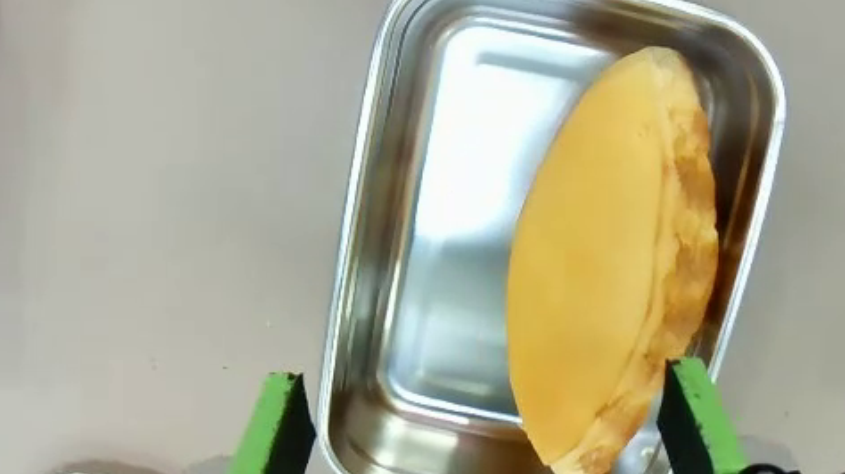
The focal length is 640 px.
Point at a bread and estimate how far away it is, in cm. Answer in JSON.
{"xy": [612, 277], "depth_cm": 19.3}
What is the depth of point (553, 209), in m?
0.21
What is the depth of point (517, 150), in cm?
24.2
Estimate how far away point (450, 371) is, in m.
0.26
